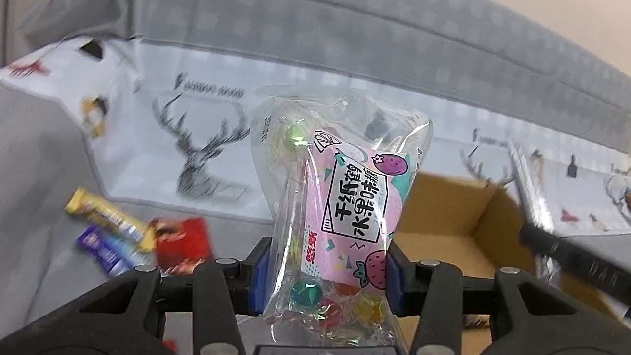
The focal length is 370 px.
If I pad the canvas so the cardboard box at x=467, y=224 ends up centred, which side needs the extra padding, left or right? right
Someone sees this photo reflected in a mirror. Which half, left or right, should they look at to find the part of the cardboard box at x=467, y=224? left
